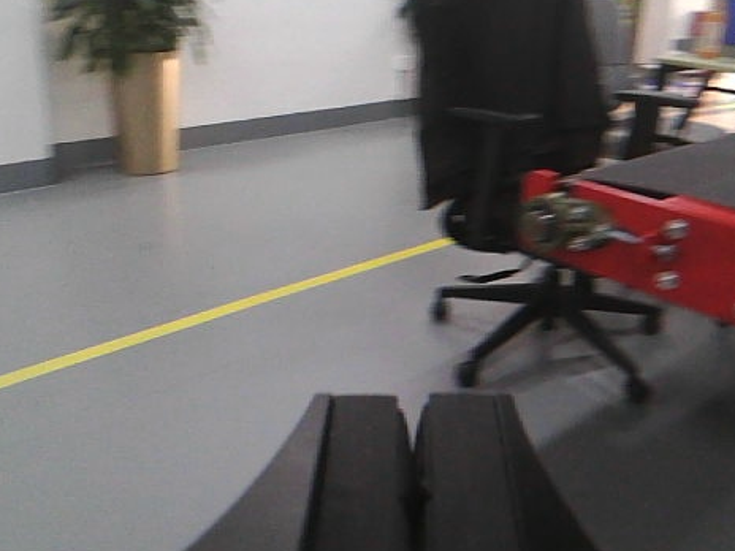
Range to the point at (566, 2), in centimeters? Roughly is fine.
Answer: 166 centimetres
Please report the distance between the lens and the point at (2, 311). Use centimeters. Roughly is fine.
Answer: 225 centimetres
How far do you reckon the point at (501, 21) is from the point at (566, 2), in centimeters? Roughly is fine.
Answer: 17 centimetres
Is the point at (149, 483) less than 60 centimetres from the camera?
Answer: No
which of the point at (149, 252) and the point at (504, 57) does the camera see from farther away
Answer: The point at (149, 252)
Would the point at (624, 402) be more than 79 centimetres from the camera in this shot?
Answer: Yes
